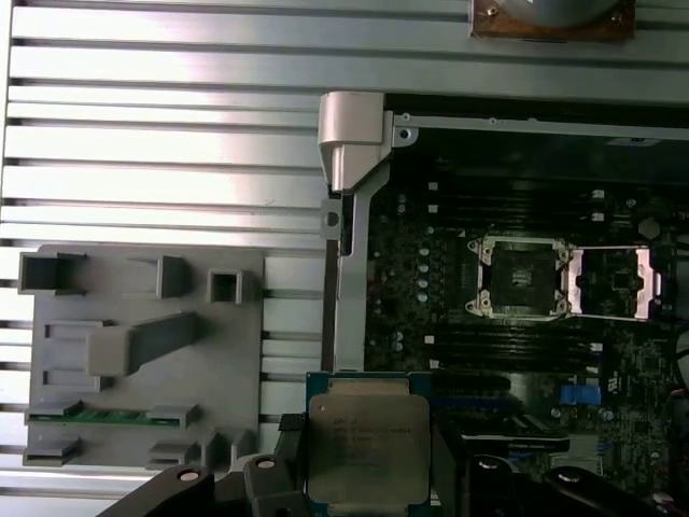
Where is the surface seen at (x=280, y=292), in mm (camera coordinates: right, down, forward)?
(-60, 28, 412)

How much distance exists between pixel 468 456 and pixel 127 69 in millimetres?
462

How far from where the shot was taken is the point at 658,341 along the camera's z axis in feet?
1.268

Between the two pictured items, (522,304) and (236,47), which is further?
(236,47)

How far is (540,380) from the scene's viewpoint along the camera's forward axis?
386 mm

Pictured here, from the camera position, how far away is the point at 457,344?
0.386 metres

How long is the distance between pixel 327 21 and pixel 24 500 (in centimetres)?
55.0

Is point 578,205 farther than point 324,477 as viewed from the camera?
Yes

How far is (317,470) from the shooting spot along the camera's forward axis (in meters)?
0.148

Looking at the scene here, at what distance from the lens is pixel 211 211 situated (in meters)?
0.415

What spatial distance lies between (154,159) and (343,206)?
9.96 inches

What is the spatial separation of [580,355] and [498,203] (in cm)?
15.7

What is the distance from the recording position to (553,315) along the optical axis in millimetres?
386

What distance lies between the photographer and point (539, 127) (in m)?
0.243

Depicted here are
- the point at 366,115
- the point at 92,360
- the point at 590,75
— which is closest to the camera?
the point at 366,115

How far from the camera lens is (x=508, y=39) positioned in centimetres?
42.0

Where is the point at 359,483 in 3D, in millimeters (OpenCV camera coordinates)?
(6, 76, 148)

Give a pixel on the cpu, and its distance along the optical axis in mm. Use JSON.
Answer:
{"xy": [368, 450], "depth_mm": 148}
